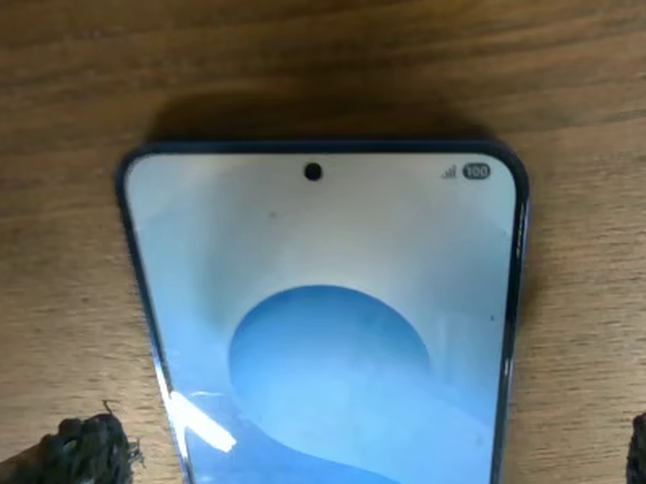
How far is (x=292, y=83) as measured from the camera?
0.316 ft

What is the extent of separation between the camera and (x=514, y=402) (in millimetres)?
114

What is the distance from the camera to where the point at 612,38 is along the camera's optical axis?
0.274 ft

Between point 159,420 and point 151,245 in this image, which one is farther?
point 159,420

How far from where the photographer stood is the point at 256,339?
4.29 inches

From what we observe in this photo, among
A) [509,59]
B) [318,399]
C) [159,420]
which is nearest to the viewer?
[509,59]

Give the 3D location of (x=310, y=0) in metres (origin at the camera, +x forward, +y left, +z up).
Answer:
(0.091, 0.002, 0.041)

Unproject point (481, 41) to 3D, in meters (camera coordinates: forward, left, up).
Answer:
(0.088, -0.027, 0.034)

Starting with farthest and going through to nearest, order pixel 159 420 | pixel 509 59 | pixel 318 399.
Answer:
pixel 159 420 → pixel 318 399 → pixel 509 59

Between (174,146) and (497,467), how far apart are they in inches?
3.95

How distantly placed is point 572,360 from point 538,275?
0.022 m

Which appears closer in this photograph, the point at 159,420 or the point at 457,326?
the point at 457,326

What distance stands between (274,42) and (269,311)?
0.050 m

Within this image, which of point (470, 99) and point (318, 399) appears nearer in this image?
point (470, 99)

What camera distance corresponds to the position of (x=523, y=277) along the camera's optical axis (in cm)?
10.3

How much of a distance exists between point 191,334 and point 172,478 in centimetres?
5.3

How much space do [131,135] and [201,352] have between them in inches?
1.78

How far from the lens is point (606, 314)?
4.04 inches

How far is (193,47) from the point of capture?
0.097 metres

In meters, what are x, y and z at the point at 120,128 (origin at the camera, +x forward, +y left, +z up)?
(0.106, 0.038, 0.021)

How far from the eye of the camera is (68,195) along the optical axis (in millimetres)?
113

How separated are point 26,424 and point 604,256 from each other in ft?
0.474

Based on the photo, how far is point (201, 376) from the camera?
0.380 feet
